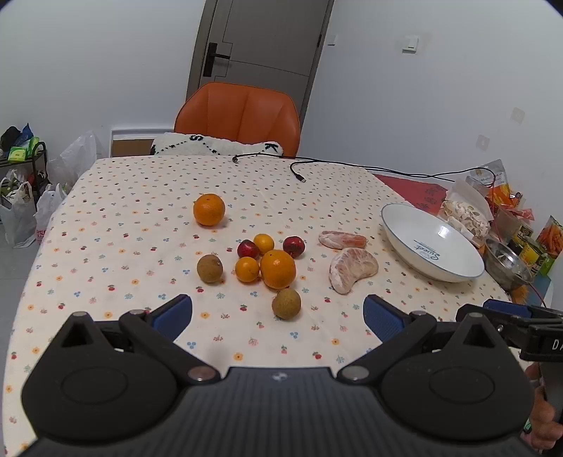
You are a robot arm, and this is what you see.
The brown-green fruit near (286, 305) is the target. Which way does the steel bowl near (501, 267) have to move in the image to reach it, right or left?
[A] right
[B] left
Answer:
[B]
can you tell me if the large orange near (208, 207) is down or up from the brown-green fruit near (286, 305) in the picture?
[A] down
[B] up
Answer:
[B]
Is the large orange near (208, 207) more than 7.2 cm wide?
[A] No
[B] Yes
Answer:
[A]
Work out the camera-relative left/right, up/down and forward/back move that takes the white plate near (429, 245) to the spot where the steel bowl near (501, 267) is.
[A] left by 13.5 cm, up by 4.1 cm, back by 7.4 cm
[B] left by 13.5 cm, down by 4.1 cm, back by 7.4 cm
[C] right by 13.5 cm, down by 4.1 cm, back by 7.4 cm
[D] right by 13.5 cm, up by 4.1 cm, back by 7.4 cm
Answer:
[C]
